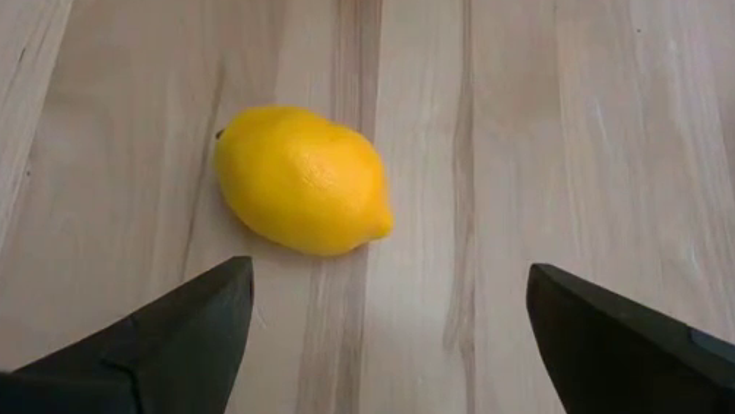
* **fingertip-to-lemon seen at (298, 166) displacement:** 0.03 m to the left, 0.01 m up, 0.05 m forward
